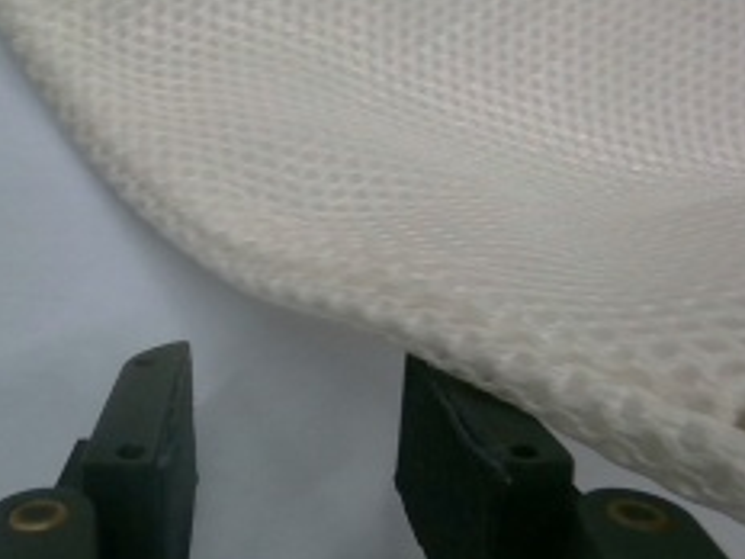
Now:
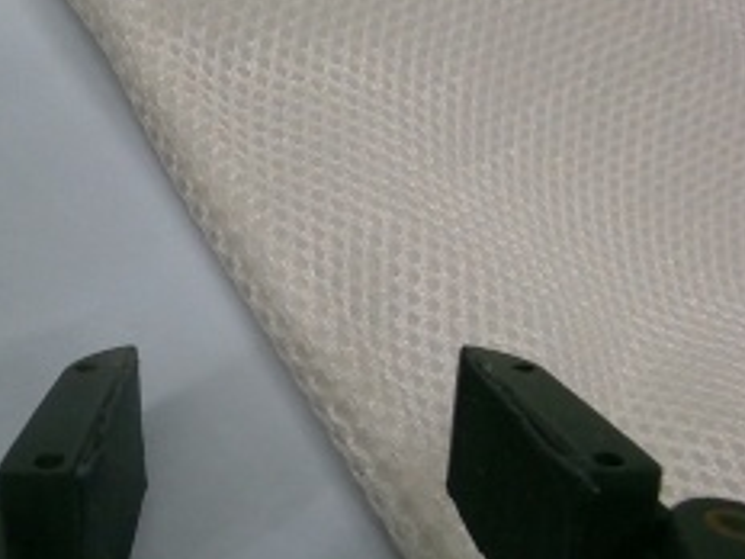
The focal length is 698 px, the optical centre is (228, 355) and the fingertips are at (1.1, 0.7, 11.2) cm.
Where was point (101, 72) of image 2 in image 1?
[3, 53]
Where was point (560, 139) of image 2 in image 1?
[478, 63]
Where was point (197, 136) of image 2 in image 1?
[98, 101]
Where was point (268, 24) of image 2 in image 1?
out of view
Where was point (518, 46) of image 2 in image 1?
out of view
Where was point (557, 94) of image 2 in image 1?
[469, 18]
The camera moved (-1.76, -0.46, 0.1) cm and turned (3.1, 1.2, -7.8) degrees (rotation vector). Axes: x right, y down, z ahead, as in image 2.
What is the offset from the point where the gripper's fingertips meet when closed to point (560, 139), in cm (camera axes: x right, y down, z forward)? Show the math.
In image 1: (478, 63)
Lens distortion: small
Without the rotation = (478, 63) rotated by (-3.1, -1.2, 7.8) degrees = (491, 143)
Disparity in x = 491 - 560 = -69 px
Pixels from centre = 491 - 228 = 263 px
Depth = (focal length · move right - pixels from centre · move ahead) / disparity = (698 · (-1.76) - 263 · 0.1) / (-69) = (-1228.48 - 26.3) / (-69) = -1254.78 / (-69) = 18.2 cm
Right of the camera = (x - centre x) · depth / focal length = (560 - 228) · 18.2 / 698 = 8.7 cm
Down from the camera = (y - centre y) · depth / focal length = (139 - 355) · 18.2 / 698 = -5.6 cm
Offset = (right, down, depth) - fingertips = (8.7, -5.6, 18.2) - (1.1, 0.7, 11.2) = (7.6, -6.3, 7.0) cm
Between the fingers? no
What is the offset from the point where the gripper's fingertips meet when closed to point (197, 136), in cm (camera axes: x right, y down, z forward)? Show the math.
In image 1: (98, 101)
Lens distortion: small
Without the rotation = (98, 101) rotated by (-3.1, -1.2, 7.8) degrees = (118, 126)
Disparity in x = 118 - 197 = -79 px
Pixels from centre = 118 - 228 = -110 px
Depth = (focal length · move right - pixels from centre · move ahead) / disparity = (698 · (-1.76) - (-110) · 0.1) / (-79) = (-1228.48 - (-11)) / (-79) = -1217.48 / (-79) = 15.4 cm
Right of the camera = (x - centre x) · depth / focal length = (197 - 228) · 15.4 / 698 = -0.7 cm
Down from the camera = (y - centre y) · depth / focal length = (136 - 355) · 15.4 / 698 = -4.8 cm
Offset = (right, down, depth) - fingertips = (-0.7, -4.8, 15.4) - (1.1, 0.7, 11.2) = (-1.8, -5.5, 4.2) cm
Between the fingers? no
